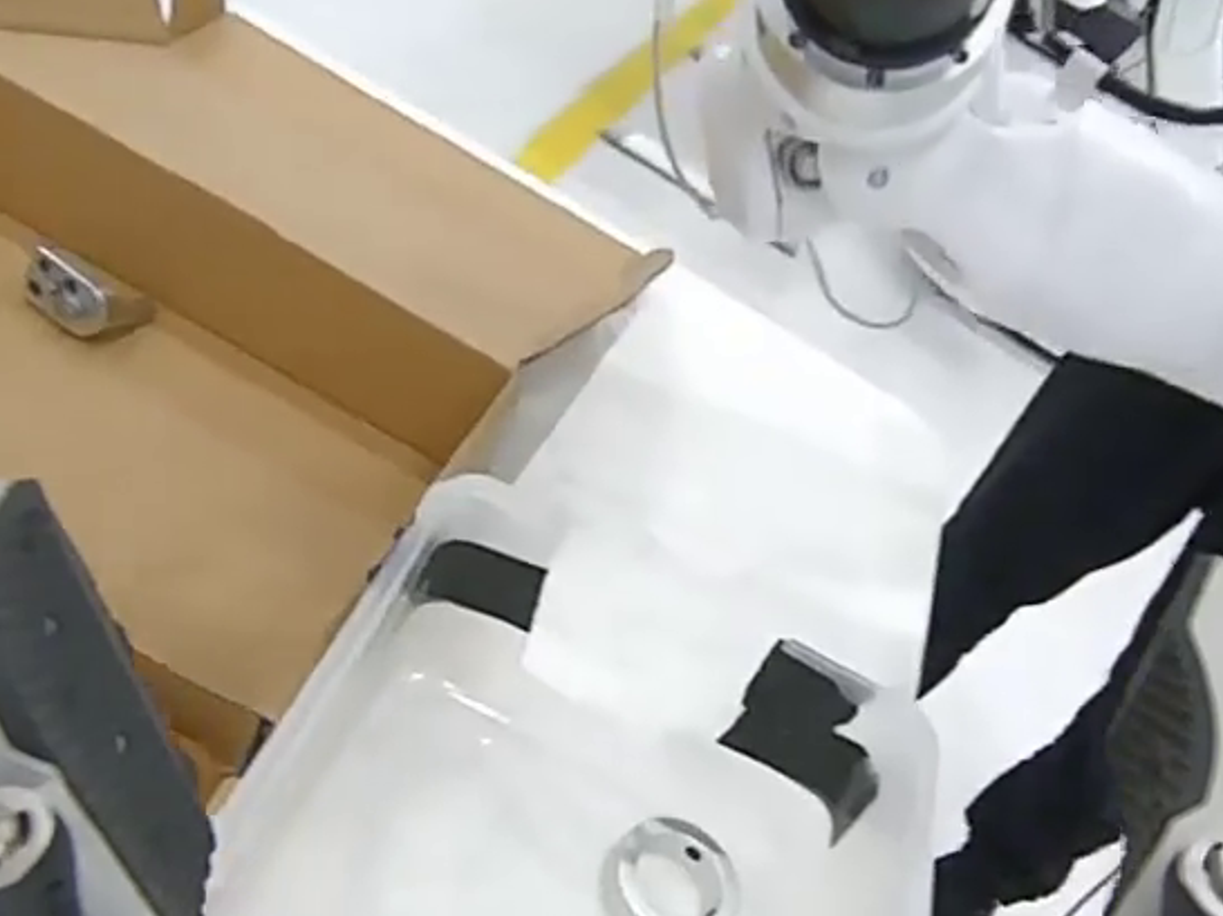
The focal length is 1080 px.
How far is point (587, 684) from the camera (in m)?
0.46
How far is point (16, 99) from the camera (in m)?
0.46
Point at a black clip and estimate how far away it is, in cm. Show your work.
Pixel: (807, 731)
Edge pixels: (751, 679), (879, 785)
Size in pixels = √((879 - 751)² + (785 - 679)²) = 166 px
Actual size ≈ 6.2 cm
Depth = focal length · actual size / size in pixels = 1080 · 6.2 / 166 = 40.3 cm
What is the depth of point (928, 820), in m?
0.35
